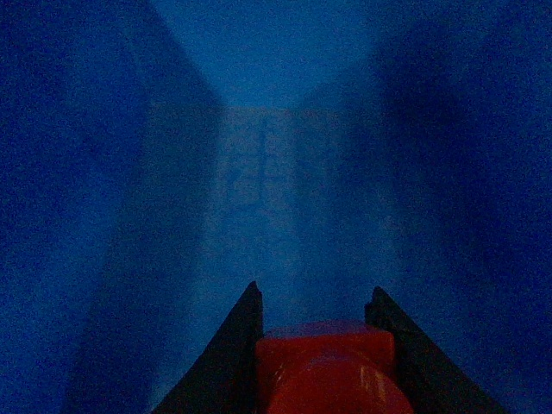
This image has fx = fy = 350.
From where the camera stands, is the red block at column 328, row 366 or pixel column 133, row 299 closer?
the red block at column 328, row 366
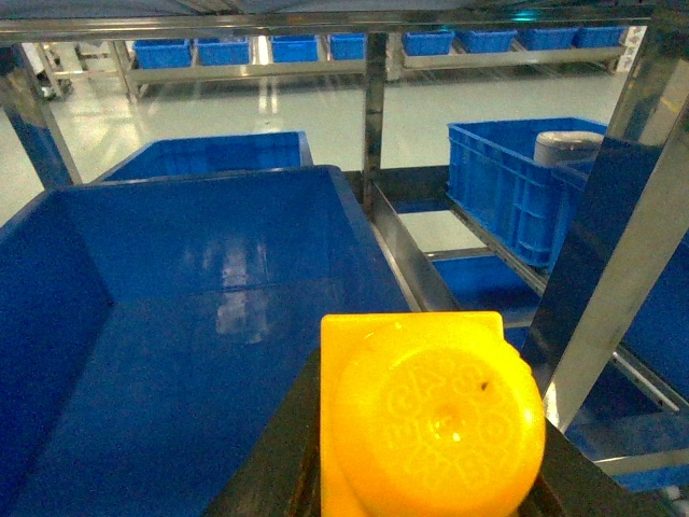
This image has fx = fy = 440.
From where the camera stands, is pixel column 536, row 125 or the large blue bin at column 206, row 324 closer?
the large blue bin at column 206, row 324
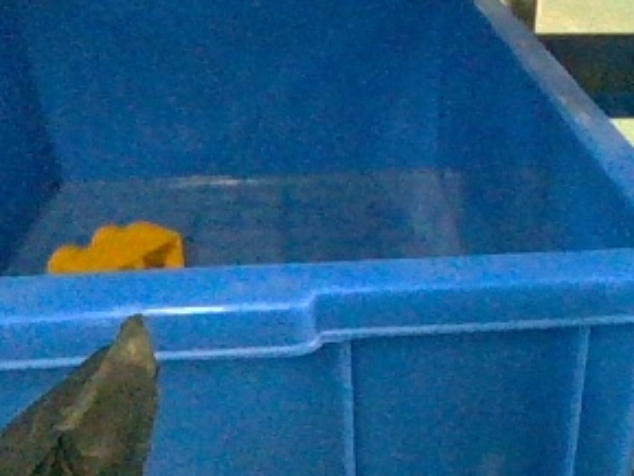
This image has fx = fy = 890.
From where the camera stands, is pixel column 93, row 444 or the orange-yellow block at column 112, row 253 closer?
pixel column 93, row 444
